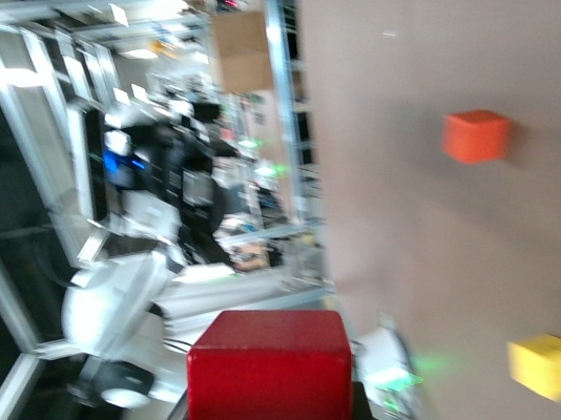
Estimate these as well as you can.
[request] If I want to set a napkin beside the red block seen at (x=269, y=372) on the side facing the orange cube seen at (x=475, y=133), which side of the red block seen at (x=269, y=372) is that in the image, left or right?
A: right B: left
[reply] A
[request] Which side of the frame should the arm head for if it wants to touch the yellow cube seen at (x=549, y=364): left or right?
A: right B: left
[reply] A
[request] If a waterline drawn on the image rose steadily from its bottom edge, which of the yellow cube seen at (x=549, y=364) or the orange cube seen at (x=475, y=133) would it reach last?
A: the orange cube B: the yellow cube
[reply] A
[request] Would a camera move just long enough to touch the orange cube seen at (x=475, y=133) be too short to touch the red block seen at (x=269, y=372)?
A: yes B: no
[reply] B
[request] Tapping the red block seen at (x=269, y=372) on its right side as the camera sees it: will that move the red block seen at (x=269, y=372) away from the yellow cube seen at (x=549, y=364)?
A: yes B: no
[reply] A
[request] When a scanner sweeps this picture from top to bottom, does it reach the red block seen at (x=269, y=372) later than the orange cube seen at (x=475, y=133)?
A: yes B: no
[reply] A
